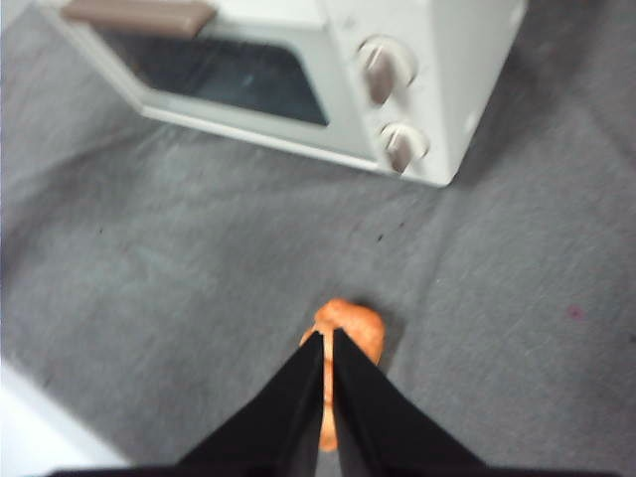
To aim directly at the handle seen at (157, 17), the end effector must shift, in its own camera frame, up.
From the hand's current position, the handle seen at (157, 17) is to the left.
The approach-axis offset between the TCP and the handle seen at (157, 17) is nine inches.
